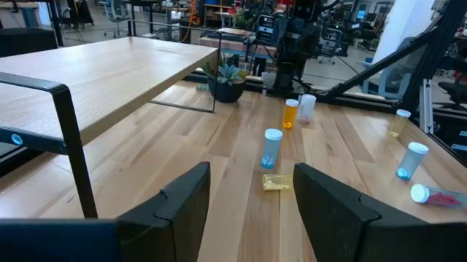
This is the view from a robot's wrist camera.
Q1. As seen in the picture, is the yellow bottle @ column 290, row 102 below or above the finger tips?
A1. above

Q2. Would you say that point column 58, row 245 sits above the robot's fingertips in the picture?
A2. no

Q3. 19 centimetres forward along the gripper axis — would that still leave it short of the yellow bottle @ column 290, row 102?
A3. yes

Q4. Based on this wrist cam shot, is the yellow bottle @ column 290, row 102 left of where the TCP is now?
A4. no

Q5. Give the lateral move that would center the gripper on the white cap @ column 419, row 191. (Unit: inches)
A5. right: 10.4 inches

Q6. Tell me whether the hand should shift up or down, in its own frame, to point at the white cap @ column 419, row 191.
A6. down

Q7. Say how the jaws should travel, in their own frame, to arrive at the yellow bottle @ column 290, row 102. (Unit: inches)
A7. right: 4.3 inches / down: 2.3 inches / forward: 16.0 inches

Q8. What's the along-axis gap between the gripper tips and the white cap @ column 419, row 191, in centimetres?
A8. 20.3 centimetres

